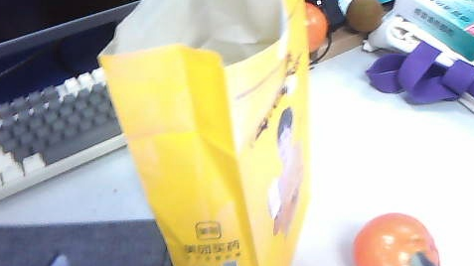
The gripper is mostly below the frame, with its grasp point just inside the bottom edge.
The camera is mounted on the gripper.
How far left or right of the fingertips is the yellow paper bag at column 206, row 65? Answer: Left by 1.4 in.
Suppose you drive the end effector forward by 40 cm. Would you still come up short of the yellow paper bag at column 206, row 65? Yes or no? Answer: No.
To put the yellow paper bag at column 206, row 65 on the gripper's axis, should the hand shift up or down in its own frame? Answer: Down.
